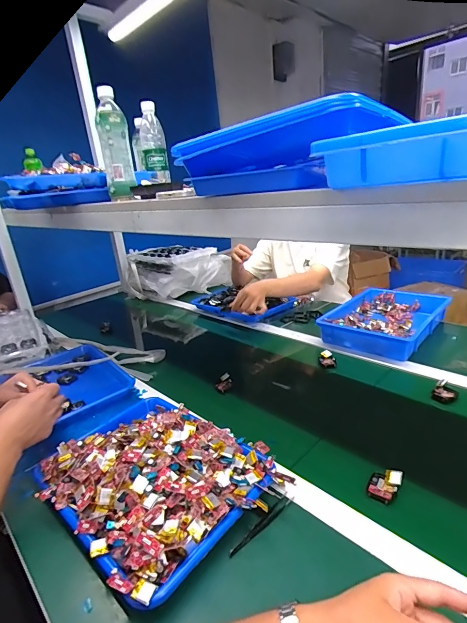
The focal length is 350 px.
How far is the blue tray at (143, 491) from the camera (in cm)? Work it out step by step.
Opposite edges: (107, 586), (249, 444)
Actual size across the line of sight ~ 30.8 cm
Size in the image = sqrt((249 - 107)**2 + (586 - 444)**2) = 201 px
Distance = focal length * actual size / size in the image = 350 * 30.8 / 201 = 53.6 cm
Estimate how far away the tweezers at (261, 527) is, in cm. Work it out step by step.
Opposite edges: (287, 497), (230, 558)
Actual size across the line of sight ~ 11.2 cm
Size in the image = sqrt((287 - 230)**2 + (558 - 497)**2) = 83 px
Distance = focal length * actual size / size in the image = 350 * 11.2 / 83 = 47.2 cm
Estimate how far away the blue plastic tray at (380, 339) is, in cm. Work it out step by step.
Opposite edges: (318, 318), (433, 331)
Actual size across the line of sight ~ 32.8 cm
Size in the image = sqrt((433 - 318)**2 + (331 - 318)**2) = 116 px
Distance = focal length * actual size / size in the image = 350 * 32.8 / 116 = 99.0 cm
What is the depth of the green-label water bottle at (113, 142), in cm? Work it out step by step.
Opposite edges: (103, 85), (126, 200)
Actual size across the line of sight ~ 25.2 cm
Size in the image = sqrt((126 - 103)**2 + (200 - 85)**2) = 117 px
Distance = focal length * actual size / size in the image = 350 * 25.2 / 117 = 75.4 cm
